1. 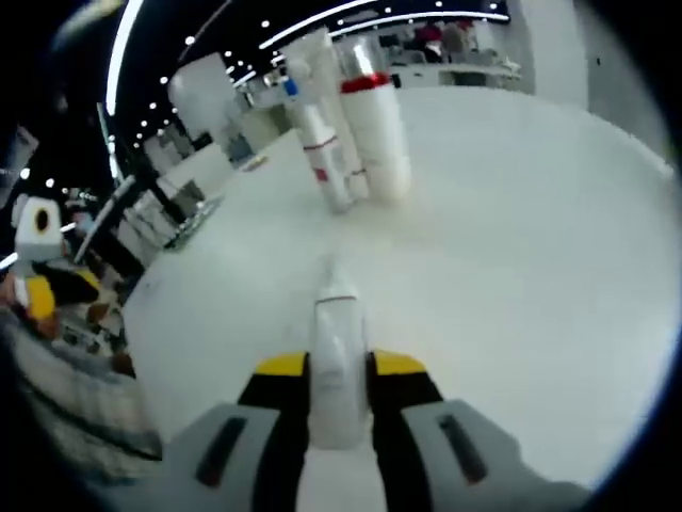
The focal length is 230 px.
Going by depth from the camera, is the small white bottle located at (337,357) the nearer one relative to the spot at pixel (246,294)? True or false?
True
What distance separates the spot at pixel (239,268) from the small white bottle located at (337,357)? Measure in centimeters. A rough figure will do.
roughly 18 cm
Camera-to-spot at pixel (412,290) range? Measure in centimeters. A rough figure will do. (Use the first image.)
I'd estimate 15 cm.
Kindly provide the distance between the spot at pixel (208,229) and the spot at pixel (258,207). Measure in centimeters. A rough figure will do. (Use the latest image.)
12 cm
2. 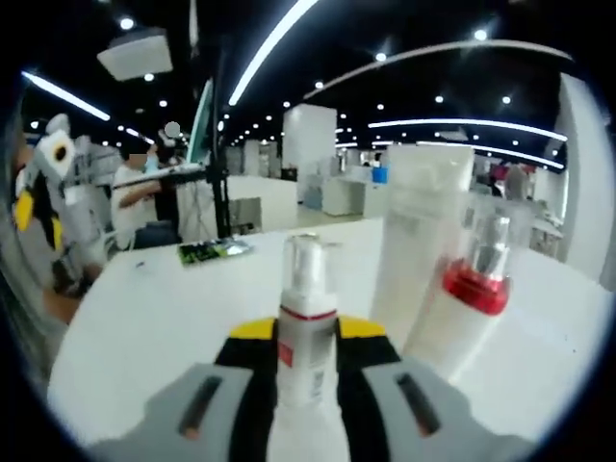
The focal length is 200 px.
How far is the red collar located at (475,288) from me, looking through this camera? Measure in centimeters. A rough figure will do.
About 6 cm from the camera.
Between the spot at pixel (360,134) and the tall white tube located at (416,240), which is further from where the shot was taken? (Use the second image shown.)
The spot at pixel (360,134) is deeper.
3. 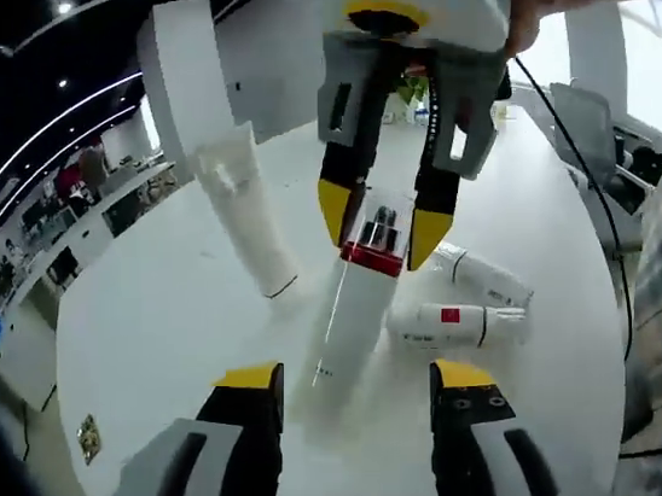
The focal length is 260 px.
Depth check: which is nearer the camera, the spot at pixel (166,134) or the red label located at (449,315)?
The red label located at (449,315) is closest.
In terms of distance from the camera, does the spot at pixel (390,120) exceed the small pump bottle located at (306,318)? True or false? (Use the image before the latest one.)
True
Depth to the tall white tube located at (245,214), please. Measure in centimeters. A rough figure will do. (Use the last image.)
It's about 19 cm away.
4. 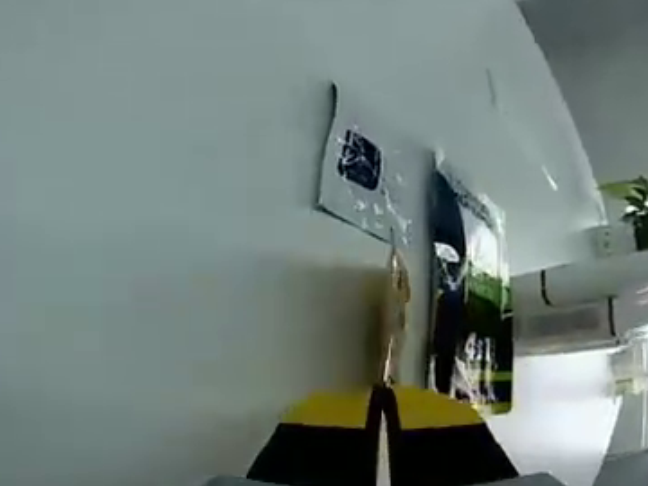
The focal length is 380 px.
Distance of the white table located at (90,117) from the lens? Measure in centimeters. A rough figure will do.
Maybe 9 cm.
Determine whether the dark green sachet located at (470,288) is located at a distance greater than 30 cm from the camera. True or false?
False
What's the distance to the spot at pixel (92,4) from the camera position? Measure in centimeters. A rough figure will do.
The camera is 9 cm from the spot at pixel (92,4).
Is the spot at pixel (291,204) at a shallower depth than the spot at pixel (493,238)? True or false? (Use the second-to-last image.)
False
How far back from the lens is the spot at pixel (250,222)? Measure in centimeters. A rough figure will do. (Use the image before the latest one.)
That's 20 cm.
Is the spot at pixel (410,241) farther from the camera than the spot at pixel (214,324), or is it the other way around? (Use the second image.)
The spot at pixel (214,324) is deeper.
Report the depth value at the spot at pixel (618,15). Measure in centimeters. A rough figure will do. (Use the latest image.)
I'd estimate 192 cm.
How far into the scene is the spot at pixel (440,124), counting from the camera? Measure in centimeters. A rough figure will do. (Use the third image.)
The depth is 10 cm.
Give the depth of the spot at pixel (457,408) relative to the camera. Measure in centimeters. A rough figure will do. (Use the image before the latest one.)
6 cm from the camera.
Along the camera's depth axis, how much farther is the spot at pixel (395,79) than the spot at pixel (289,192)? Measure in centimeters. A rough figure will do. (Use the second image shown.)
Something like 66 cm.
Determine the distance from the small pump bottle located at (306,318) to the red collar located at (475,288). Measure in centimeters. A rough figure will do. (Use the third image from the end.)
Best guess: 8 cm.
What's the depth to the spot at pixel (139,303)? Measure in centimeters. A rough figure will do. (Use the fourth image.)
Maybe 9 cm.
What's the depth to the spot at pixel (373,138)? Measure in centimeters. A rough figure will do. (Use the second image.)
Around 510 cm.
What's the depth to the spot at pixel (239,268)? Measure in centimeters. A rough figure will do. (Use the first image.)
Depth: 24 cm.
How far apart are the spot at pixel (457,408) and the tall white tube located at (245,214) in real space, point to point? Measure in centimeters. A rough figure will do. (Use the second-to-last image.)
Close to 19 cm.
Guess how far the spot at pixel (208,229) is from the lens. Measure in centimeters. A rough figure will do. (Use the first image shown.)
It's 35 cm away.
